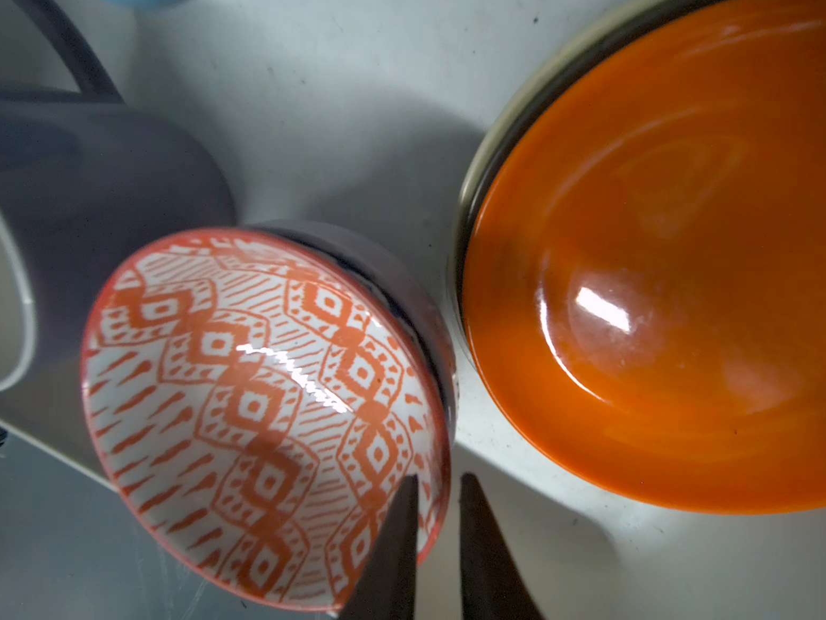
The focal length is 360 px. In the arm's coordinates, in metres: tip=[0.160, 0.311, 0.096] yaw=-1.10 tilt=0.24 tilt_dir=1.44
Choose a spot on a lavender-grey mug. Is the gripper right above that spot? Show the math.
Lavender-grey mug: at (84, 191)
Spot straight below the gripper: (436, 494)
Gap right in the picture: about -0.114 m
Gap up in the picture: about 0.070 m
Picture right, in the arm's axes = (cos(yaw), sin(yaw)) = (cos(-1.10), sin(-1.10)) = (0.454, -0.891)
Picture up, in the arm's axes = (-sin(yaw), cos(yaw)) = (0.891, 0.454)
Move = gap right * picture right + gap up * picture up = -0.114 * (0.454, -0.891) + 0.070 * (0.891, 0.454) = (0.011, 0.133) m
Goal = tip + move = (0.160, 0.311) + (0.011, 0.133) = (0.171, 0.444) m
Distance to move = sqrt(0.011^2 + 0.133^2) = 0.133 m
Lined up (within 0.02 m)? 0.133 >= 0.02, so no
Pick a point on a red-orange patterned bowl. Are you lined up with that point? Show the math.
Red-orange patterned bowl: at (255, 413)
Spot straight below the gripper: (436, 494)
Gap right in the picture: about -0.081 m
Gap up in the picture: about -0.012 m (as if seen from straight overhead; perspective puts the point's pixel above the landing spot)
Picture right, in the arm's axes = (cos(yaw), sin(yaw)) = (cos(-1.10), sin(-1.10)) = (0.454, -0.891)
Picture up, in the arm's axes = (-sin(yaw), cos(yaw)) = (0.891, 0.454)
Move = gap right * picture right + gap up * picture up = -0.081 * (0.454, -0.891) + (-0.012) * (0.891, 0.454) = (-0.047, 0.067) m
Goal = tip + move = (0.160, 0.311) + (-0.047, 0.067) = (0.113, 0.378) m
Distance to move = sqrt((-0.047)^2 + 0.067^2) = 0.082 m
Lined up (within 0.02 m)? 0.082 >= 0.02, so no
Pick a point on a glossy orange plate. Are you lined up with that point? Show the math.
Glossy orange plate: at (720, 258)
Spot straight below the gripper: (436, 494)
Gap right in the picture: about 0.079 m
Gap up in the picture: about 0.052 m
Picture right, in the arm's axes = (cos(yaw), sin(yaw)) = (cos(-1.10), sin(-1.10)) = (0.454, -0.891)
Picture up, in the arm's axes = (-sin(yaw), cos(yaw)) = (0.891, 0.454)
Move = gap right * picture right + gap up * picture up = 0.079 * (0.454, -0.891) + 0.052 * (0.891, 0.454) = (0.082, -0.047) m
Goal = tip + move = (0.160, 0.311) + (0.082, -0.047) = (0.242, 0.264) m
Distance to move = sqrt(0.082^2 + (-0.047)^2) = 0.095 m
Lined up (within 0.02 m)? 0.095 >= 0.02, so no
